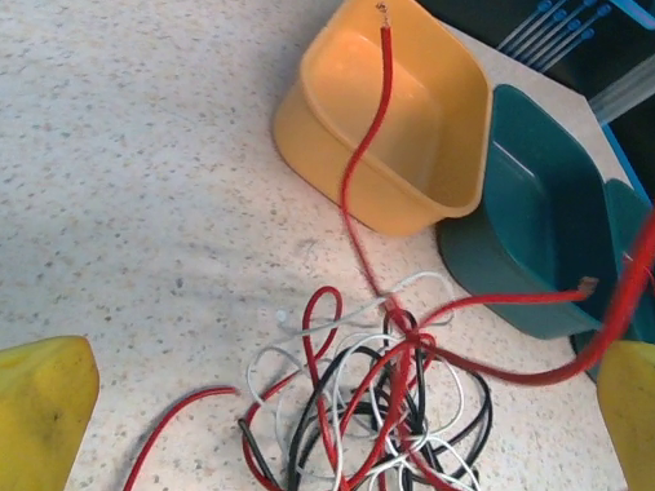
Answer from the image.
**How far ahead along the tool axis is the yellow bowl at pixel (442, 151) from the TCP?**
366 millimetres

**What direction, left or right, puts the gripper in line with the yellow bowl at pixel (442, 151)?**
right

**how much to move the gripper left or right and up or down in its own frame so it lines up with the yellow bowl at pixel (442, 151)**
89 millimetres right; 115 millimetres down

